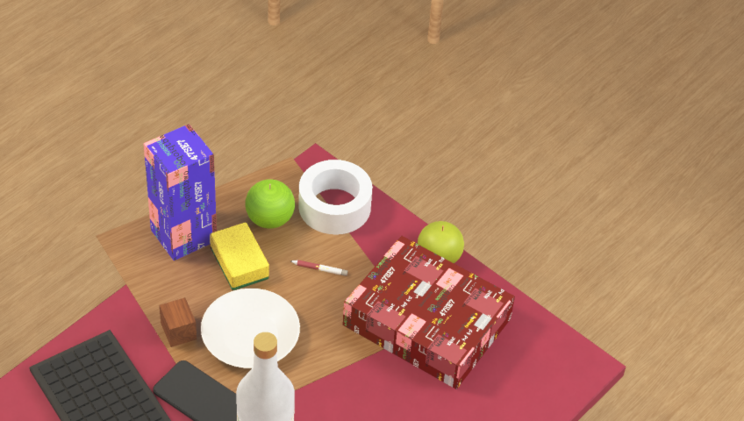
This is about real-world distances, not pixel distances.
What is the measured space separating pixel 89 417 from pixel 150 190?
1.203ft

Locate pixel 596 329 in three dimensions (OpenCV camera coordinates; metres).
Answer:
(0.456, 0.242, 3.290)

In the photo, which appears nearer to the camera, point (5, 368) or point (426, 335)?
point (426, 335)

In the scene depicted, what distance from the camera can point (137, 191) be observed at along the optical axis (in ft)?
11.381

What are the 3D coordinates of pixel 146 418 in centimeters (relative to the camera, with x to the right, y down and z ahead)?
(-31.7, 29.4, 228.3)

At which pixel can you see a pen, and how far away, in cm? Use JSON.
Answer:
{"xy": [320, 267], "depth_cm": 248.6}

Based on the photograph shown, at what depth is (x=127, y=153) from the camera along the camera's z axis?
11.609 feet

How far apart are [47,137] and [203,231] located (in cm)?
118.5

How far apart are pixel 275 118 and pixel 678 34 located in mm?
1005

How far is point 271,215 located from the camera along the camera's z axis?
2494mm

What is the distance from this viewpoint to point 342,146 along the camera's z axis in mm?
3585

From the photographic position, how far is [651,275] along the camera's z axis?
3.388 meters

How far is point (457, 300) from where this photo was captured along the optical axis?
7.852ft

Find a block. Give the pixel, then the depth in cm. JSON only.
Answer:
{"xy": [178, 322], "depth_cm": 236.0}

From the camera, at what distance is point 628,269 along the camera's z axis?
3.396 metres

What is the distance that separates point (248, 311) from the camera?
2.428 meters

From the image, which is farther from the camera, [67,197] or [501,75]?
[501,75]

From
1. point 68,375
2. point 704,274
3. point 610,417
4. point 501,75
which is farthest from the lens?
point 501,75

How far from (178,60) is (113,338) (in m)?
1.465
